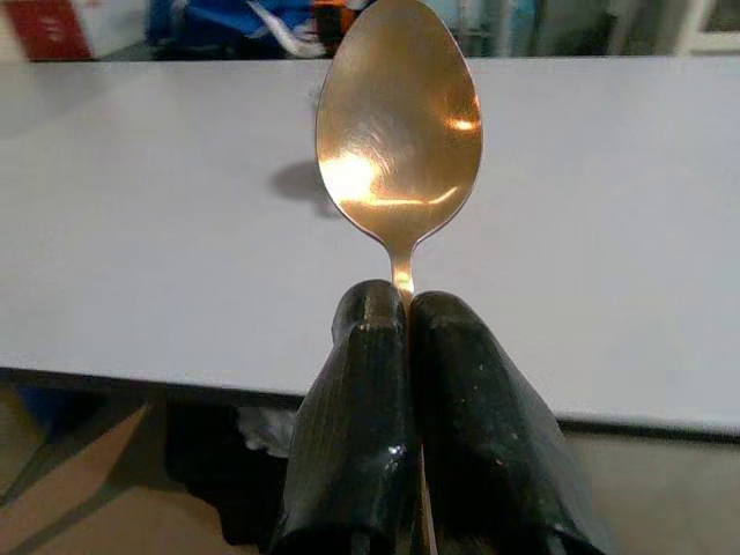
[request] Find a gold spoon and give the pixel.
[reply] (399, 127)
[request] depth from camera for point (245, 320)
I need it in centimetres. Use a full sentence.
[reply] The range from the camera to point (245, 320) is 25.8 cm.
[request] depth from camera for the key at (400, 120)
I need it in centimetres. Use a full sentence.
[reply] This photo doesn't show any key.
